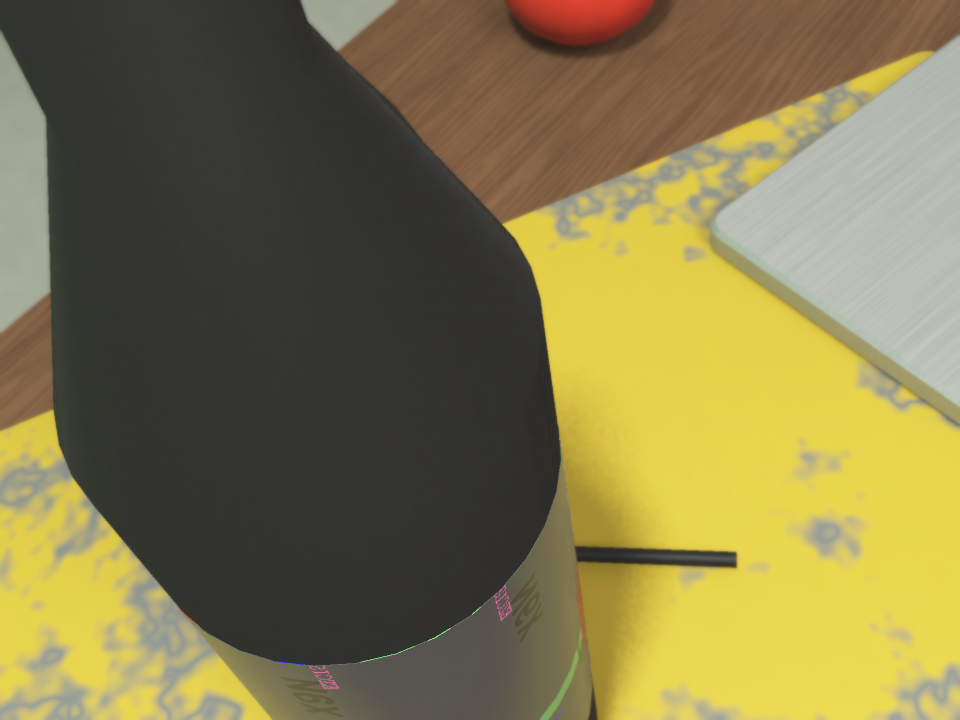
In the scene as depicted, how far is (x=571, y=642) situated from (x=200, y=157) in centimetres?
14.6

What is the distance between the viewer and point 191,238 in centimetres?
12.2

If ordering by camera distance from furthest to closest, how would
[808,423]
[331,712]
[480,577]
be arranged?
[808,423], [331,712], [480,577]

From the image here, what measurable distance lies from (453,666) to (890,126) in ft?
1.052

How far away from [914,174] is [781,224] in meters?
0.055

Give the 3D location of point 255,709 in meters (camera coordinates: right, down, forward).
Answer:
(-0.067, 0.105, 0.328)

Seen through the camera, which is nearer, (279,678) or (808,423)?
(279,678)

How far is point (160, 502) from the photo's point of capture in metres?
0.144

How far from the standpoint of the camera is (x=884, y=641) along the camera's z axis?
0.315 m

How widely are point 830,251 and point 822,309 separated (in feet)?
0.084

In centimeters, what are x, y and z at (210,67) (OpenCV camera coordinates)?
(-2.7, -3.0, 11.1)

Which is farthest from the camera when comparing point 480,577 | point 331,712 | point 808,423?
point 808,423

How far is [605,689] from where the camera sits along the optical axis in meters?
0.317

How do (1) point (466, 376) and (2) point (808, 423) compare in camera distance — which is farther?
(2) point (808, 423)

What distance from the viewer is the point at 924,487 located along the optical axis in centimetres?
34.2

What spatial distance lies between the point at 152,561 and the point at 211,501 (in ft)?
0.077

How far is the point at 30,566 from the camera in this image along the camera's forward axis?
368 millimetres

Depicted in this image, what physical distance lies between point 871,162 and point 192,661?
0.299m

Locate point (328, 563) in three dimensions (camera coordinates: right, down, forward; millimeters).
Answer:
(-20, 27, 147)

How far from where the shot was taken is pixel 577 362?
389 millimetres

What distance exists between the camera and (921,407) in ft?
1.180

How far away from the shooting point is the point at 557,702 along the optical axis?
0.234 m

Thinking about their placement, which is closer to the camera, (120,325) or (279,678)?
(120,325)
